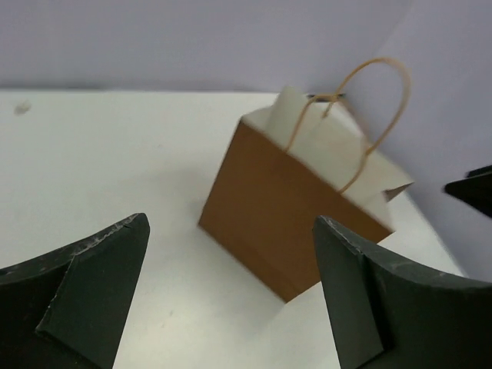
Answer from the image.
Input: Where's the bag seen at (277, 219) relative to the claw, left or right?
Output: right
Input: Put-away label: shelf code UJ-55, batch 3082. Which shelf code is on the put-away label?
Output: UJ-55
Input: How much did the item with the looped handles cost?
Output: Can't tell from the photo.
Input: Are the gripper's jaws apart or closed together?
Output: The jaws are apart, with a wide gap between them.
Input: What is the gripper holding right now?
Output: Nothing.
